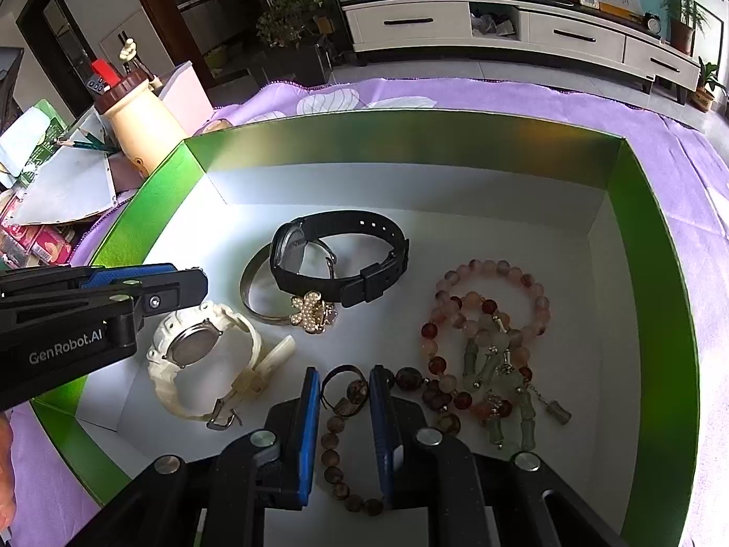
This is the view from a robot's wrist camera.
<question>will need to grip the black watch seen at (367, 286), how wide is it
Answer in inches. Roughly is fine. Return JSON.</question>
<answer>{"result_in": 3}</answer>
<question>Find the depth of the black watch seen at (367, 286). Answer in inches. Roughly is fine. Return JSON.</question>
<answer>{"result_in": 6}</answer>
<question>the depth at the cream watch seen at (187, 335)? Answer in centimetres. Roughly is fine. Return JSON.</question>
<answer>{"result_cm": 15}</answer>
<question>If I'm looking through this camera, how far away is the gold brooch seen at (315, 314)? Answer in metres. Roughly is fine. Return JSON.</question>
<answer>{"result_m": 0.16}</answer>
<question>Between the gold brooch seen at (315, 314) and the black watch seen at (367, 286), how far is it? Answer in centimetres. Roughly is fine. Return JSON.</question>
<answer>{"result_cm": 3}</answer>
